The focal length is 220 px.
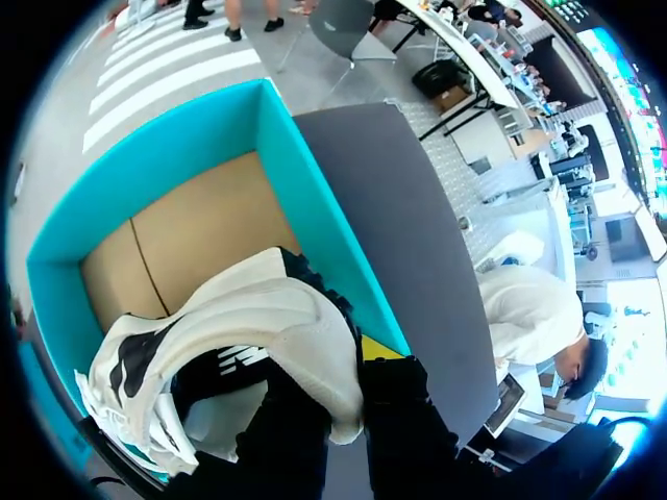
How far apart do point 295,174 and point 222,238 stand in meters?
0.135

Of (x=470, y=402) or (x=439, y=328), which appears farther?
(x=470, y=402)

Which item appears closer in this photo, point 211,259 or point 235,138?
point 235,138

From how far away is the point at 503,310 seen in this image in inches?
23.57

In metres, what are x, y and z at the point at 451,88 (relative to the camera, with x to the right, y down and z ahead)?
(0.929, -1.511, 1.370)

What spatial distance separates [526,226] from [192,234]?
1.662 meters

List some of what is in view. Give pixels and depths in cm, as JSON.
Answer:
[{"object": "shoe", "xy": [261, 332], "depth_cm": 7.1}, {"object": "box", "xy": [313, 208], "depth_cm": 19.2}]

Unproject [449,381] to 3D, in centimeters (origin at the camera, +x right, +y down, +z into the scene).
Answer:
(22.7, 28.1, 39.5)

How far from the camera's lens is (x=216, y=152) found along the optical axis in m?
0.212

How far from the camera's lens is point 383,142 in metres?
0.364

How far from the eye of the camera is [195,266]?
228 mm

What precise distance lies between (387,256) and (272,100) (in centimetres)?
27.4

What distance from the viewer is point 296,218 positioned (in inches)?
9.67

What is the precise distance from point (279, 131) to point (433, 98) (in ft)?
7.071

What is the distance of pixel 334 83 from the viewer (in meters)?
1.204

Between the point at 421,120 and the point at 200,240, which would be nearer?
the point at 200,240

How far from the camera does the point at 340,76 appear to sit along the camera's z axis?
1.227 metres

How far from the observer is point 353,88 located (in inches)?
49.84
